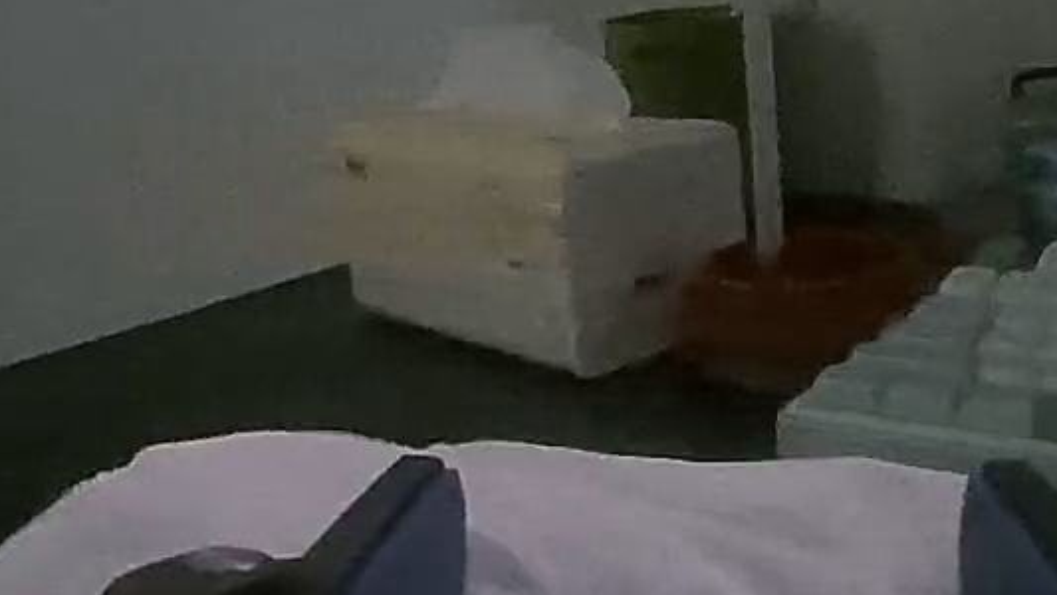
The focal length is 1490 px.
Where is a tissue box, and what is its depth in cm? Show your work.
Pixel: (520, 237)
Endpoints: (532, 359), (542, 126)
Size in pixels = √((542 - 532)² + (359 - 126)²) = 233 px
Real size ≈ 8.2 cm
Distance from the camera = focal length · real size / size in pixels = 1490 · 8.2 / 233 = 52.4 cm
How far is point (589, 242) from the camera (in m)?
0.501
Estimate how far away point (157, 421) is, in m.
0.479
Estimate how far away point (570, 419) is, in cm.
46.8
